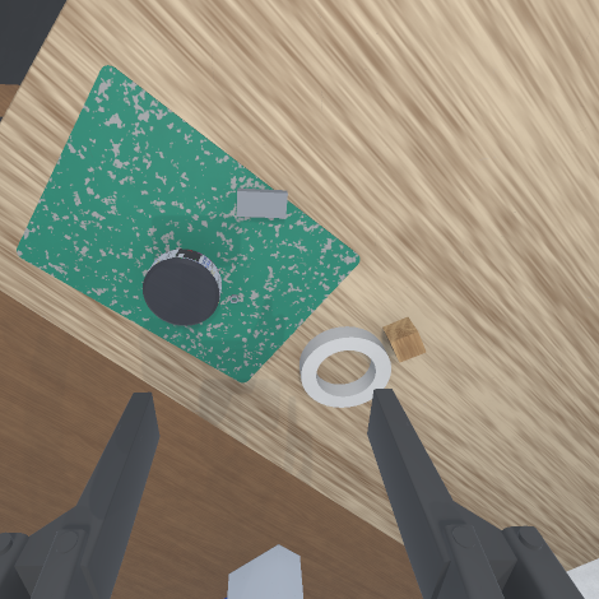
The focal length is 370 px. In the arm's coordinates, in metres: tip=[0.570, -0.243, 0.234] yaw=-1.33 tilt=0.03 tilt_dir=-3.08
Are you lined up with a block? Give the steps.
Block: at (261, 203)
Going straight down, the gripper lands at: (261, 209)
Gap right in the image ≈ 0.001 m
Gap up in the image ≈ 0.007 m
Image right, in the arm's axes = (cos(yaw), sin(yaw)) = (cos(-1.33), sin(-1.33)) = (0.238, -0.971)
Image up, in the arm's axes = (-sin(yaw), cos(yaw)) = (0.971, 0.238)
Move = gap right × image right + gap up × image up = 0.001 × (0.238, -0.971) + 0.007 × (0.971, 0.238) = (0.007, 0.001) m
Goal = tip + move = (0.570, -0.243) + (0.007, 0.001) = (0.577, -0.242) m
Length of the move = √(0.007² + 0.001²) = 0.007 m
Lined up (within 0.02 m)? 0.007 < 0.02, so yes
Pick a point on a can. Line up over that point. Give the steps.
Can: at (182, 287)
Going straight down, the gripper lands at: (261, 209)
Gap right in the image ≈ -0.086 m
Gap up in the image ≈ -0.078 m
Image right, in the arm's axes = (cos(yaw), sin(yaw)) = (cos(-1.33), sin(-1.33)) = (0.238, -0.971)
Image up, in the arm's axes = (-sin(yaw), cos(yaw)) = (0.971, 0.238)
Move = gap right × image right + gap up × image up = -0.086 × (0.238, -0.971) + (-0.078) × (0.971, 0.238) = (-0.096, 0.065) m
Goal = tip + move = (0.570, -0.243) + (-0.096, 0.065) = (0.474, -0.178) m
Length of the move = √((-0.096)² + 0.065²) = 0.116 m
Lined up before the move (within 0.02 m)? 0.116 ≥ 0.02, so no
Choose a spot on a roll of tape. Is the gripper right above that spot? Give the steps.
Roll of tape: at (351, 389)
Going straight down, the gripper lands at: (261, 209)
Gap right in the image ≈ 0.119 m
Gap up in the image ≈ -0.249 m
Image right, in the arm's axes = (cos(yaw), sin(yaw)) = (cos(-1.33), sin(-1.33)) = (0.238, -0.971)
Image up, in the arm's axes = (-sin(yaw), cos(yaw)) = (0.971, 0.238)
Move = gap right × image right + gap up × image up = 0.119 × (0.238, -0.971) + (-0.249) × (0.971, 0.238) = (-0.213, -0.175) m
Goal = tip + move = (0.570, -0.243) + (-0.213, -0.175) = (0.357, -0.418) m
Length of the move = √((-0.213)² + (-0.175)²) = 0.276 m
Lined up (within 0.02 m)? 0.276 ≥ 0.02, so no
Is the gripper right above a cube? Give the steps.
Cube: at (404, 339)
Going straight down, the gripper lands at: (261, 209)
Gap right in the image ≈ 0.168 m
Gap up in the image ≈ -0.152 m
Image right, in the arm's axes = (cos(yaw), sin(yaw)) = (cos(-1.33), sin(-1.33)) = (0.238, -0.971)
Image up, in the arm's axes = (-sin(yaw), cos(yaw)) = (0.971, 0.238)
Move = gap right × image right + gap up × image up = 0.168 × (0.238, -0.971) + (-0.152) × (0.971, 0.238) = (-0.108, -0.199) m
Goal = tip + move = (0.570, -0.243) + (-0.108, -0.199) = (0.462, -0.442) m
Length of the move = √((-0.108)² + (-0.199)²) = 0.226 m
Lined up (within 0.02 m)? 0.226 ≥ 0.02, so no
